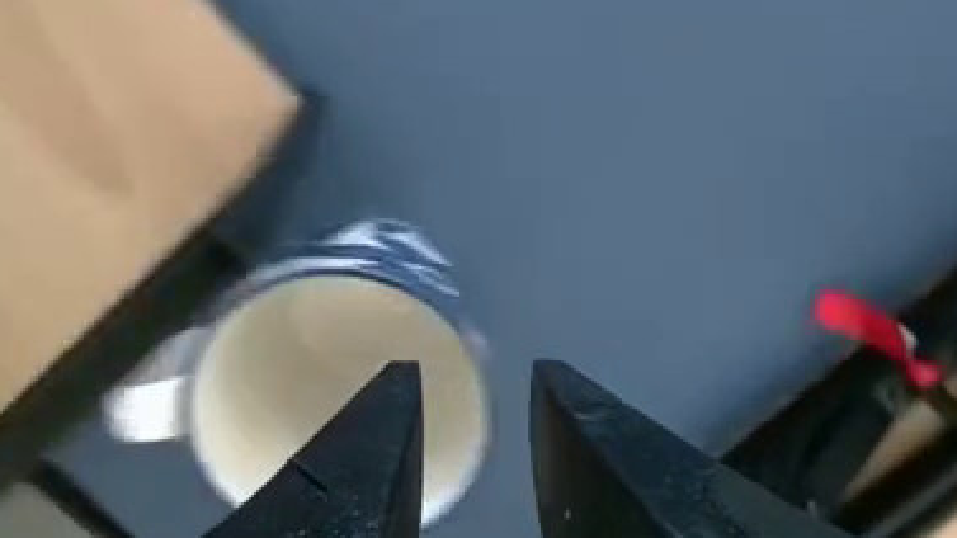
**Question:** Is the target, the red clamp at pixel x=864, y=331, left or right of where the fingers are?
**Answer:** Right!

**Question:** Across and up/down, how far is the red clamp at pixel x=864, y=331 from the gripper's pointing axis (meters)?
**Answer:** In the gripper's frame, pointing the fingers straight at the red clamp at pixel x=864, y=331 calls for a shift of 0.164 m right and 0.080 m down.

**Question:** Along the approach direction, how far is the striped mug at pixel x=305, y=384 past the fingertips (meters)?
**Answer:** About 0.114 m, forward only.

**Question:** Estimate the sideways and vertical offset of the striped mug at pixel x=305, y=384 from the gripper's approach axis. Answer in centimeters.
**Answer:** The gripper should go 4.2 cm left and 5.8 cm down.

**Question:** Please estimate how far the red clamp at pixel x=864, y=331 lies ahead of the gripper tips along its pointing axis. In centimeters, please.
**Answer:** About 19.7 cm, forward only.

